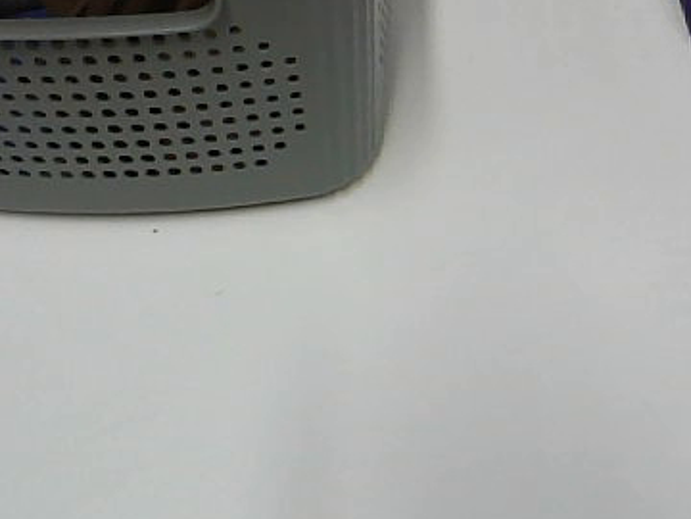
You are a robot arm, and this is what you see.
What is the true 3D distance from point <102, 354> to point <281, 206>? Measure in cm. 11.3 cm
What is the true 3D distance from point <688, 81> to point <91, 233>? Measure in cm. 32.5 cm
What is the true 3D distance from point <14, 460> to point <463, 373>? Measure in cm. 19.2 cm
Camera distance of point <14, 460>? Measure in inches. 15.8 in
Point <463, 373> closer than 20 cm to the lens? no
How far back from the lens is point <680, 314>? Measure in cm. 42.2 cm
